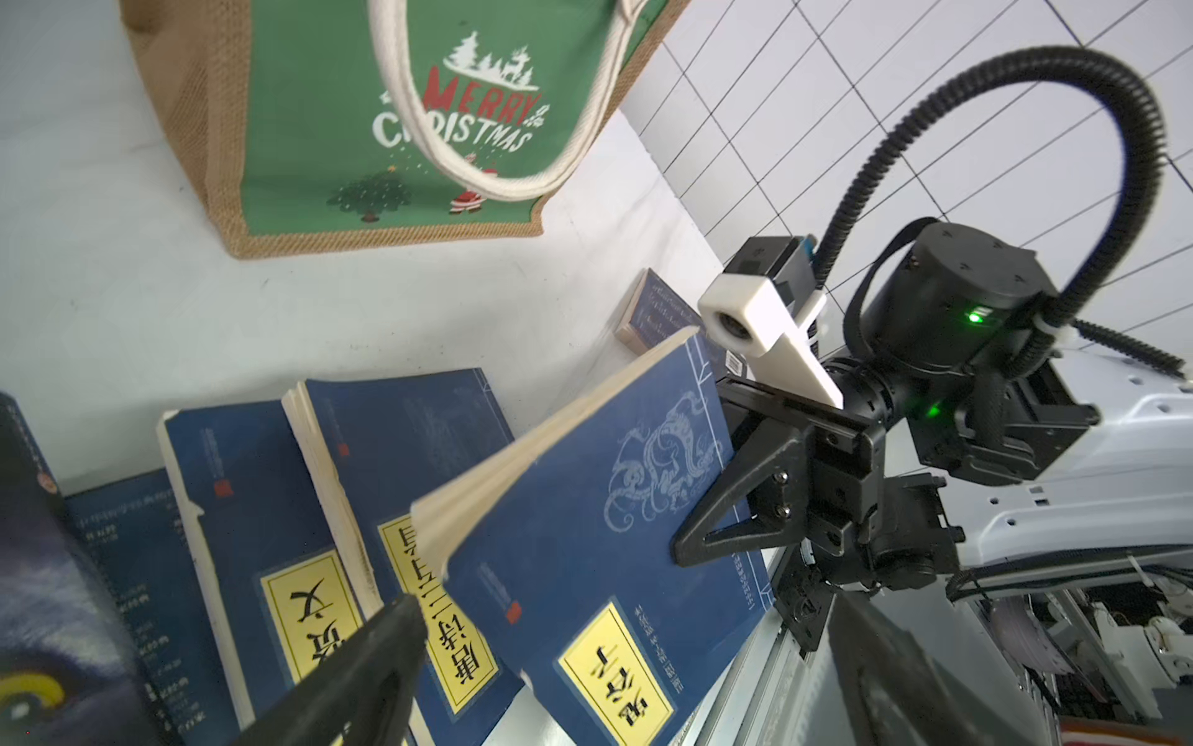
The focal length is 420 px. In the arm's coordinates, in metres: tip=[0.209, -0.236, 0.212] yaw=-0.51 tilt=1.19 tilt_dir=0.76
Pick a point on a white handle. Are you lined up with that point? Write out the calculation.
White handle: pixel (536, 188)
Going straight down, the gripper lands at: (481, 641)
Offset right in the picture ~ -0.014 m, after correcting for the viewing angle (in raw pixels, the point is right of the landing spot)
Offset up in the picture ~ 0.228 m
Picture right, in the arm's axes = (cos(yaw), sin(yaw)) = (cos(-0.51), sin(-0.51)) = (0.873, -0.488)
Picture up, in the arm's axes = (-sin(yaw), cos(yaw)) = (0.488, 0.873)
Move = offset right * picture right + offset up * picture up = -0.014 * (0.873, -0.488) + 0.228 * (0.488, 0.873) = (0.099, 0.206) m
New position = tip + move = (0.209, -0.236) + (0.099, 0.206) = (0.308, -0.030) m
Distance to move = sqrt(0.099**2 + 0.206**2) = 0.229 m
Lined up (within 0.02 m)? 0.229 >= 0.02, so no
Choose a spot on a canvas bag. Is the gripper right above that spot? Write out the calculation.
Canvas bag: pixel (304, 164)
Going straight down, the gripper lands at: (481, 641)
Offset right in the picture ~ -0.129 m
Offset up in the picture ~ 0.217 m
Picture right, in the arm's axes = (cos(yaw), sin(yaw)) = (cos(-0.51), sin(-0.51)) = (0.873, -0.488)
Picture up, in the arm's axes = (-sin(yaw), cos(yaw)) = (0.488, 0.873)
Move = offset right * picture right + offset up * picture up = -0.129 * (0.873, -0.488) + 0.217 * (0.488, 0.873) = (-0.007, 0.252) m
New position = tip + move = (0.209, -0.236) + (-0.007, 0.252) = (0.202, 0.016) m
Distance to move = sqrt((-0.007)**2 + 0.252**2) = 0.252 m
Lined up (within 0.02 m)? 0.252 >= 0.02, so no
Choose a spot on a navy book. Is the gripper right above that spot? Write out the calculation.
Navy book: pixel (544, 534)
Going straight down, the gripper lands at: (481, 641)
Offset right in the picture ~ 0.010 m
Offset up in the picture ~ 0.032 m
Picture right, in the arm's axes = (cos(yaw), sin(yaw)) = (cos(-0.51), sin(-0.51)) = (0.873, -0.488)
Picture up, in the arm's axes = (-sin(yaw), cos(yaw)) = (0.488, 0.873)
Move = offset right * picture right + offset up * picture up = 0.010 * (0.873, -0.488) + 0.032 * (0.488, 0.873) = (0.024, 0.023) m
New position = tip + move = (0.209, -0.236) + (0.024, 0.023) = (0.233, -0.213) m
Distance to move = sqrt(0.024**2 + 0.023**2) = 0.033 m
Lined up (within 0.02 m)? 0.033 >= 0.02, so no
